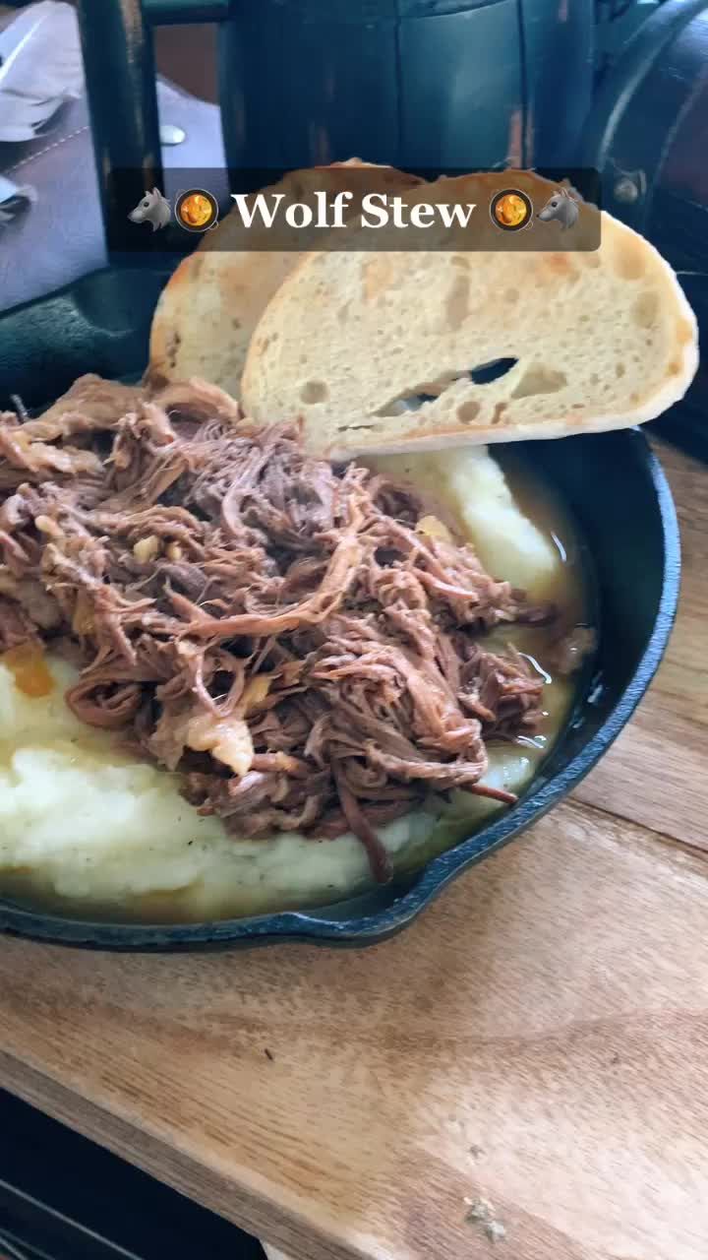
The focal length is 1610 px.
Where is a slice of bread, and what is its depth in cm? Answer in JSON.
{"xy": [465, 327], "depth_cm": 46.8}
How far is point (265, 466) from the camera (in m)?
0.444
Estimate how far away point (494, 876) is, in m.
0.409
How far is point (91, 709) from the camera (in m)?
0.404
